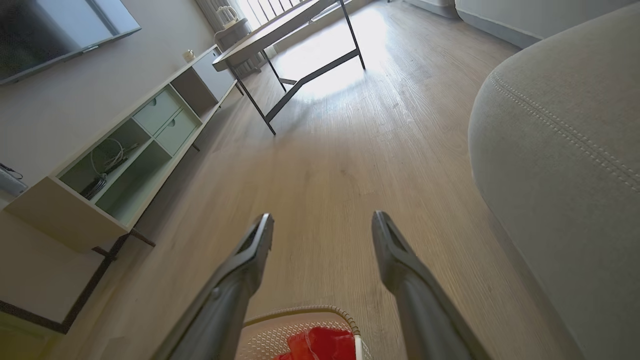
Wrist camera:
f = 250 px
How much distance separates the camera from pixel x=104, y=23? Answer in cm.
157.7
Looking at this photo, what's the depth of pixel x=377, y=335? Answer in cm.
49.6
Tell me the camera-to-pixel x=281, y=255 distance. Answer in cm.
77.7
